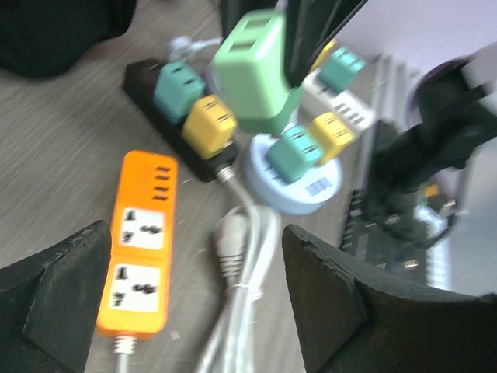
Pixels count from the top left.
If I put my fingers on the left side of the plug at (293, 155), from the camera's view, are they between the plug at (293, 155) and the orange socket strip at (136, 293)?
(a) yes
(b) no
a
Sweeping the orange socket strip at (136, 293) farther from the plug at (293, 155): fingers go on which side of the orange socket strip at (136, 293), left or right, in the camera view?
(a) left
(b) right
b
